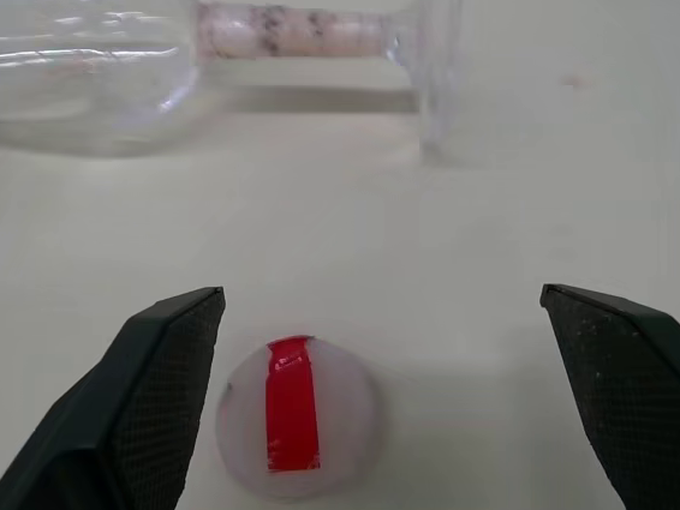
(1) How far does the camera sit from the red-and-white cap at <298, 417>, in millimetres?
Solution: 102
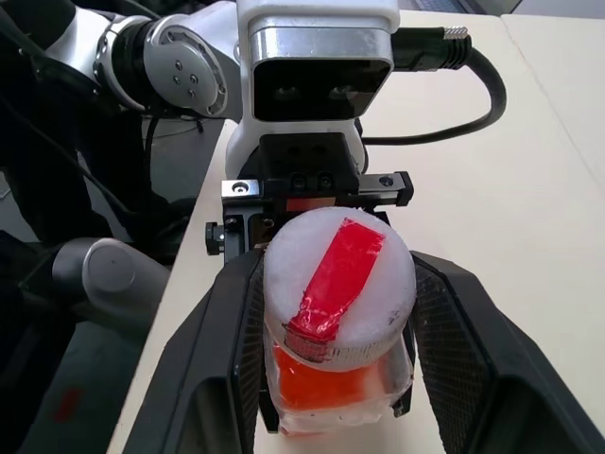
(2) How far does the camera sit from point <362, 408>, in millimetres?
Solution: 113
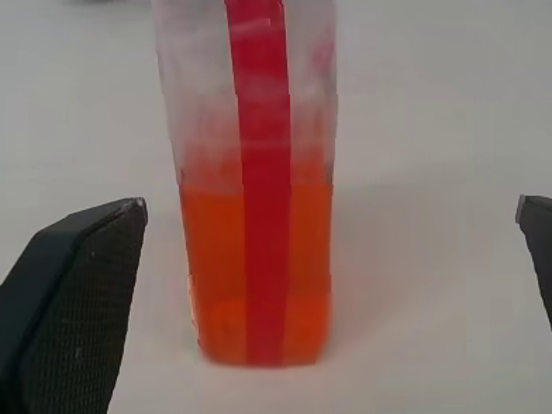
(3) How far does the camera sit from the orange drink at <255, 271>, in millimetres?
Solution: 163
